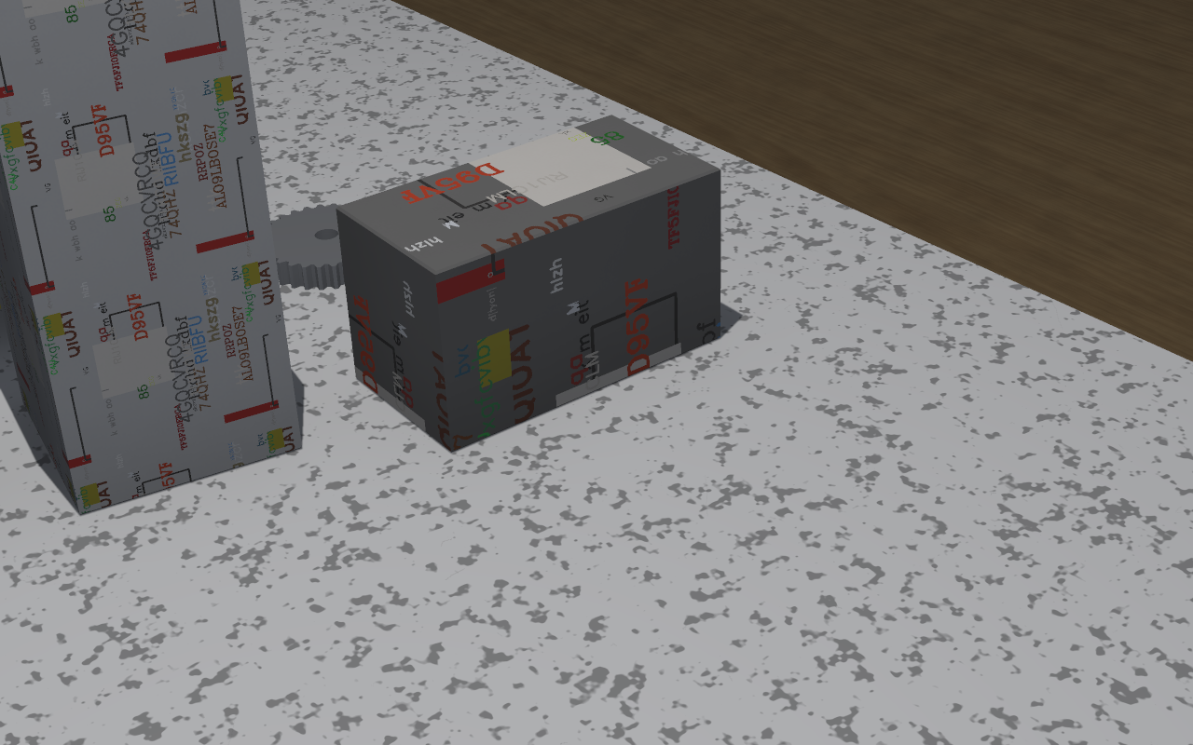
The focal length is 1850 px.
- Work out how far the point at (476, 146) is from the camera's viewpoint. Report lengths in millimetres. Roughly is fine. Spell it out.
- eight hundred eighteen millimetres
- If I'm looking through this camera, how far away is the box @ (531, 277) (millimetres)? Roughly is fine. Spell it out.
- six hundred millimetres
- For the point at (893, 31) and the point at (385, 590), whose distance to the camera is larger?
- the point at (893, 31)
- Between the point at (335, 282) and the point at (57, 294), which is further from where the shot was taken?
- the point at (335, 282)
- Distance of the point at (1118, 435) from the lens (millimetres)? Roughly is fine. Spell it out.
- six hundred seven millimetres
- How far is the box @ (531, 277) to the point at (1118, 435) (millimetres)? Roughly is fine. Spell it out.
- one hundred ninety-nine millimetres
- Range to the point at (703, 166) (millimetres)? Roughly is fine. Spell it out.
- six hundred thirty-four millimetres
